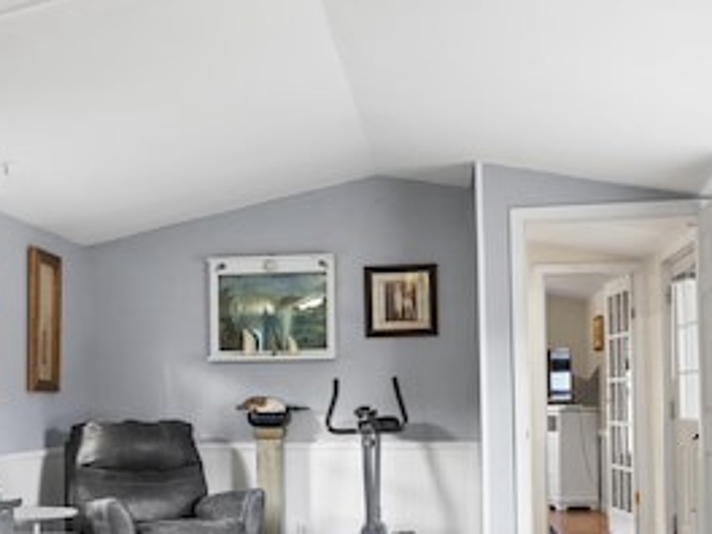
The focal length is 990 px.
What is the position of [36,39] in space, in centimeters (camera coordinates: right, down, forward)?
(-106, -75, 331)

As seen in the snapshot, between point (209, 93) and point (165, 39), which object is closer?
point (165, 39)

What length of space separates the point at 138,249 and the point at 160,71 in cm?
254

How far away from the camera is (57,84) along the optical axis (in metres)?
3.74

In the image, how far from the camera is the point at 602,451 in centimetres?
919

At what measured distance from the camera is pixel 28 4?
10.00 ft

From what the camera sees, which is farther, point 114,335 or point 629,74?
point 114,335

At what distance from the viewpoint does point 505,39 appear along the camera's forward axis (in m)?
3.63

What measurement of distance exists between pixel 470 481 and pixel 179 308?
2.08 meters

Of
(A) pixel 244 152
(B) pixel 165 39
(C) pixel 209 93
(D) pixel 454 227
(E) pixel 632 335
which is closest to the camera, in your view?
(B) pixel 165 39

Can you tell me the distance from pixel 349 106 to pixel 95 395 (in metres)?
2.62

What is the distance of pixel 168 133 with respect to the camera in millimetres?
4602

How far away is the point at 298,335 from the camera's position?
6.07 metres

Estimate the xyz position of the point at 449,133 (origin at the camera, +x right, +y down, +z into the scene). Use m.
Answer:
(0.44, -0.64, 4.97)

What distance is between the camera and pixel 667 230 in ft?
20.7

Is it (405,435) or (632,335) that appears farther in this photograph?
(632,335)

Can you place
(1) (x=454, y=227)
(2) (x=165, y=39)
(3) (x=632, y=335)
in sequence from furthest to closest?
(3) (x=632, y=335)
(1) (x=454, y=227)
(2) (x=165, y=39)

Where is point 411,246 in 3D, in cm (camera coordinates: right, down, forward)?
(33, -11, 614)

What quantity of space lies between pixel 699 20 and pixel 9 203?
132 inches

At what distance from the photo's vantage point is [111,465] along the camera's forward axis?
5271mm

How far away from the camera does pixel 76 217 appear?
18.2 feet

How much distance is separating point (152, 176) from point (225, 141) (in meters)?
0.50

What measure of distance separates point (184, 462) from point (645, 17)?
11.4ft
